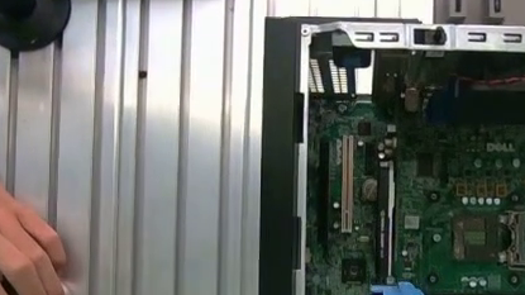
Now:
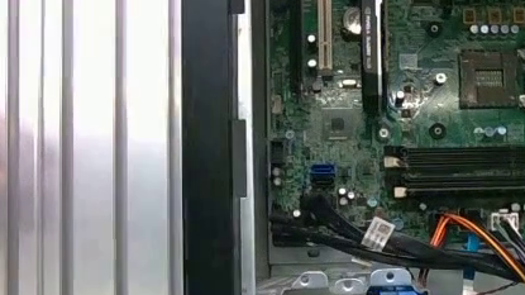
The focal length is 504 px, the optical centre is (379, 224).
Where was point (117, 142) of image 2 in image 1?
[175, 272]
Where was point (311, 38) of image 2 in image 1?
[336, 204]
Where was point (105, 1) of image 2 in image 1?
[169, 156]
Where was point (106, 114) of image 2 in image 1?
[168, 249]
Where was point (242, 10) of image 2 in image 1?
[299, 266]
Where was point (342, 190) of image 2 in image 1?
out of view
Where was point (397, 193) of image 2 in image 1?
out of view
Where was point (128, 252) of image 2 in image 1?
out of view
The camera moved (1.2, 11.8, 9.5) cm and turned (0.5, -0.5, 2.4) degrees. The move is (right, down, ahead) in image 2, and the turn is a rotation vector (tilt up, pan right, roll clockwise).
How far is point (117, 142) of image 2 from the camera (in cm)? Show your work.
In image 1: (175, 272)
Lens distortion: small
Without the rotation = (175, 272) rotated by (-0.5, 0.5, -2.4) degrees = (182, 285)
Shift in y = 285 - 142 = 143 px
Pixels from centre = 285 - 224 = 61 px
Depth = (focal length · move down - pixels from centre · move ahead) / shift = (504 · 11.8 - 61 · 9.5) / 143 = (5947.2 - 579.5) / 143 = 5367.7 / 143 = 37.5 cm
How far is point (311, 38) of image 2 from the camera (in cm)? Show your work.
In image 1: (336, 204)
Lens distortion: small
Without the rotation = (336, 204) rotated by (-0.5, 0.5, -2.4) degrees = (340, 210)
Shift in y = 210 - 38 = 172 px
Pixels from centre = 210 - 224 = -14 px
Depth = (focal length · move down - pixels from centre · move ahead) / shift = (504 · 11.8 - (-14) · 9.5) / 172 = (5947.2 - (-133)) / 172 = 6080.2 / 172 = 35.4 cm
